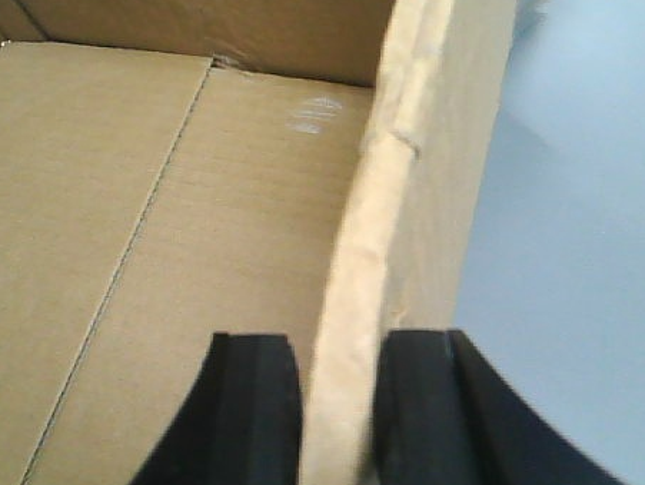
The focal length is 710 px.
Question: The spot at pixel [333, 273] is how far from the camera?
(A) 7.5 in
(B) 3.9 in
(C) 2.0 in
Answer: B

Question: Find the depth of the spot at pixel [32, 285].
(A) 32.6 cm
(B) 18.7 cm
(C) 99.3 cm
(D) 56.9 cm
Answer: A

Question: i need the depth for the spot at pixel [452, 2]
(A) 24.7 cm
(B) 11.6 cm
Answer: B

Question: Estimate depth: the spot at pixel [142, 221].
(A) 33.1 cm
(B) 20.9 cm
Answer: A

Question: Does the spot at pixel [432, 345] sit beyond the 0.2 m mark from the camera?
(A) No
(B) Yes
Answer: A

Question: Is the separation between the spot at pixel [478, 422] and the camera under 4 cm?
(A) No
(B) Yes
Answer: A

